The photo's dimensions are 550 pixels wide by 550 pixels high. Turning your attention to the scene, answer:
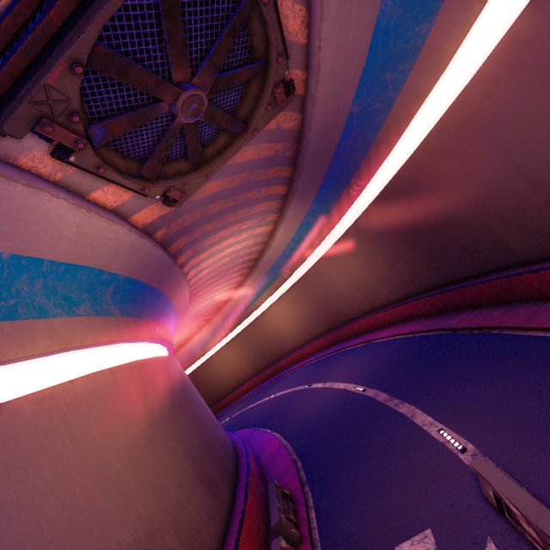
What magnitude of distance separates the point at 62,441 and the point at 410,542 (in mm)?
8059

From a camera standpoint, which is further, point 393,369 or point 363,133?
point 393,369

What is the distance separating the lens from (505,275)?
1123 centimetres

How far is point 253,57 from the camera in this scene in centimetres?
741

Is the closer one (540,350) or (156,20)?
(156,20)

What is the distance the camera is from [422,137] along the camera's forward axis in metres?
11.5

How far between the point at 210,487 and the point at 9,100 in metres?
11.4

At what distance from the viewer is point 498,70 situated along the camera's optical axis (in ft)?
24.4

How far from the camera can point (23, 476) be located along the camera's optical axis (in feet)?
17.1

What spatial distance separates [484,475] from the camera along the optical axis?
5.33 metres

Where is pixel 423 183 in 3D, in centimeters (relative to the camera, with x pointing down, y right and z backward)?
(-416, 674, -1250)

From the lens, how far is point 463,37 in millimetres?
7367

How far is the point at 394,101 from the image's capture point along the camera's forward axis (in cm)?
1020

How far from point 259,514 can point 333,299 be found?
1853 centimetres

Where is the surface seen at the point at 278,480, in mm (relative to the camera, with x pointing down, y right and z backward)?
(8981, 169, -12000)

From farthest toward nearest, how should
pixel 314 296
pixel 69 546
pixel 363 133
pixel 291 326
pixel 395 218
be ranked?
pixel 291 326 > pixel 314 296 > pixel 395 218 > pixel 363 133 > pixel 69 546

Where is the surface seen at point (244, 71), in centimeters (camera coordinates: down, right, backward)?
(-539, -81, -729)

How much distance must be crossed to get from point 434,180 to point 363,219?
601 cm

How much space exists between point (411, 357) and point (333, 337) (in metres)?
14.3

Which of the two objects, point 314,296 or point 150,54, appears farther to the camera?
point 314,296

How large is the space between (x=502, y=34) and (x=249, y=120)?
23.4 feet

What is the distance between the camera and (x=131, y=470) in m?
7.13

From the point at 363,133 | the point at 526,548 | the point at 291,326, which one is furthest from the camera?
the point at 291,326
